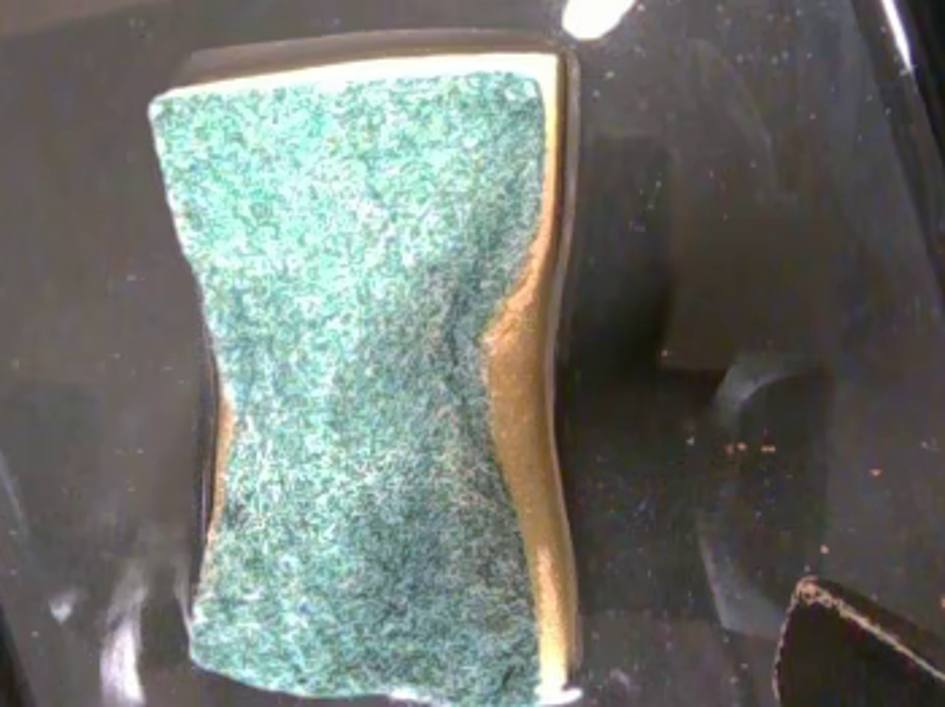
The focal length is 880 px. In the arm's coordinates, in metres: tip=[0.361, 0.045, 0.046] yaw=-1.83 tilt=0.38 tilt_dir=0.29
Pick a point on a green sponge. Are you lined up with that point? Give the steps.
Green sponge: at (379, 373)
Where the gripper would land: (396, 535)
Error right in the image ≈ -0.003 m
Error up in the image ≈ 0.022 m
Image right, in the arm's axes = (cos(yaw), sin(yaw)) = (cos(-1.83), sin(-1.83)) = (-0.256, -0.967)
Image up, in the arm's axes = (-sin(yaw), cos(yaw)) = (0.967, -0.256)
Move = error right * image right + error up * image up = -0.003 * (-0.256, -0.967) + 0.022 * (0.967, -0.256) = (0.022, -0.003) m
New position = tip + move = (0.361, 0.045) + (0.022, -0.003) = (0.383, 0.042) m
Length of the move = sqrt(0.022^2 + (-0.003)^2) = 0.022 m
Lined up (within 0.02 m)? 0.022 >= 0.02, so no
